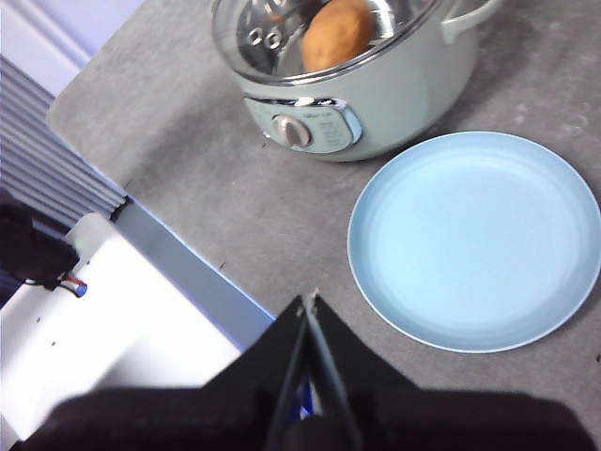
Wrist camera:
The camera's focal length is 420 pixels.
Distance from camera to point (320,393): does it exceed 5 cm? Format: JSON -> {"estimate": true}
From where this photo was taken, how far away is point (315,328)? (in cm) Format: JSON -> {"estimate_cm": 10.7}
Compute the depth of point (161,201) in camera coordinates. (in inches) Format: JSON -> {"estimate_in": 21.6}
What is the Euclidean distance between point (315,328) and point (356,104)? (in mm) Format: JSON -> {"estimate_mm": 289}
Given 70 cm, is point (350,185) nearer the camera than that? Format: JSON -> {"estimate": true}
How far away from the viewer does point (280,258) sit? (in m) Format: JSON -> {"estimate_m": 0.444}
